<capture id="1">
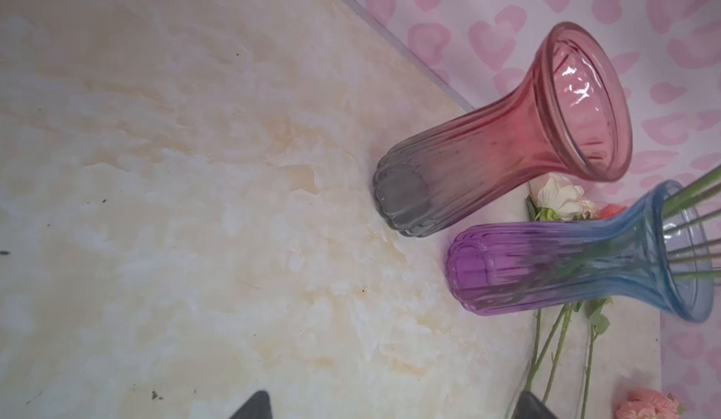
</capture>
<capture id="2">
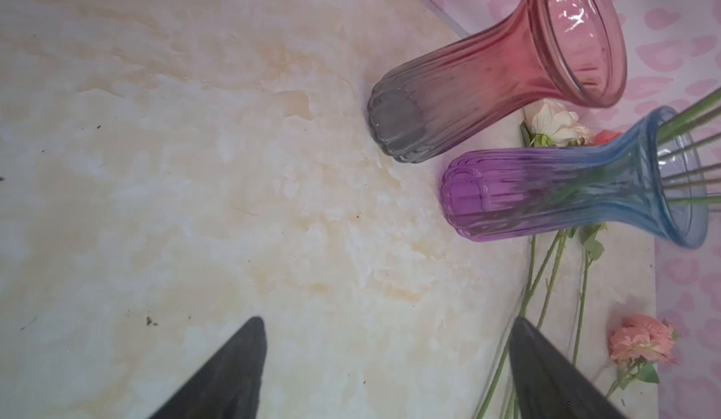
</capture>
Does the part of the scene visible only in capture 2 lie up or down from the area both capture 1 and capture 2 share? down
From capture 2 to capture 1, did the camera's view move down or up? up
